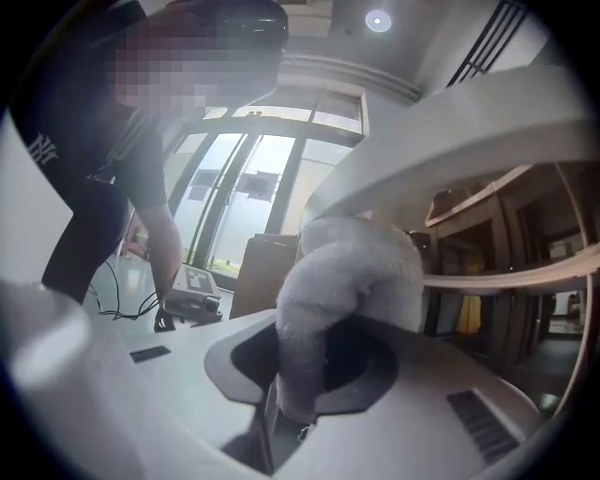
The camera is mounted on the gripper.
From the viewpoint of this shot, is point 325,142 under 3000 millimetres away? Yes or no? Yes.
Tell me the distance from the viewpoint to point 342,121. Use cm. 228.2
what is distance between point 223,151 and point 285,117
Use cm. 133.7
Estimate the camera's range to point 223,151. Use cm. 196.6
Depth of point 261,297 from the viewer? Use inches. 19.2
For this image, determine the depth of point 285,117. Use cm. 221.7
